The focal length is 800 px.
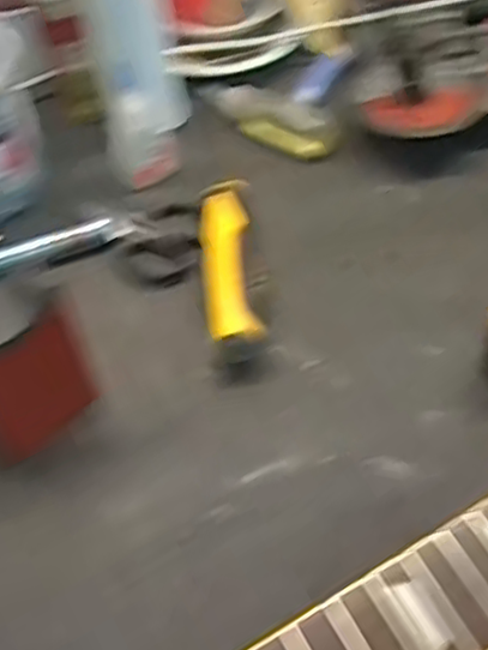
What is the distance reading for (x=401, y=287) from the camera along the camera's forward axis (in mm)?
487

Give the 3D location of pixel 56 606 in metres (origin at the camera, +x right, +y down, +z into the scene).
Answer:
(-0.091, 0.138, 0.397)

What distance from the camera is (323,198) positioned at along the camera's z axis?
1.761ft

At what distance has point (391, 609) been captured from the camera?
32.8 cm

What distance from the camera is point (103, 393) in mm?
462

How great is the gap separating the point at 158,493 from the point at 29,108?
10.21 inches

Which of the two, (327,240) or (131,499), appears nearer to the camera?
(131,499)

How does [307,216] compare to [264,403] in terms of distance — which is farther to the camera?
[307,216]

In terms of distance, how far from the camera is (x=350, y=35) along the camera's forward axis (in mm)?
627

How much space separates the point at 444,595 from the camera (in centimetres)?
32.8

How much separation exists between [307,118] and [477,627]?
374 millimetres

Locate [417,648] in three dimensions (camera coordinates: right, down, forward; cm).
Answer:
(7.0, 13.1, 31.8)

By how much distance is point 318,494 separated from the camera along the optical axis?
41.7 centimetres

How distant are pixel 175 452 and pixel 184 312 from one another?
3.43 inches

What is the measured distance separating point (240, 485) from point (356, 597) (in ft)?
0.347

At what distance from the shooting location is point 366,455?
16.63 inches

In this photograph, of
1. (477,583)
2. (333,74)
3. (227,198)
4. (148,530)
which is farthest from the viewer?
(333,74)

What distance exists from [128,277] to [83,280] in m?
0.027

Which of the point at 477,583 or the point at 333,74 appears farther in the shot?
the point at 333,74

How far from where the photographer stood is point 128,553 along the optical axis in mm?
408

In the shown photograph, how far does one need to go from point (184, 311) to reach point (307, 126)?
18.0 centimetres

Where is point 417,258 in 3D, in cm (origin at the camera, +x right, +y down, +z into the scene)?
(10.6, -4.1, 48.8)

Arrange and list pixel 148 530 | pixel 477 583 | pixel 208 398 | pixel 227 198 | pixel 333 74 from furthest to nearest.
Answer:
1. pixel 333 74
2. pixel 227 198
3. pixel 208 398
4. pixel 148 530
5. pixel 477 583
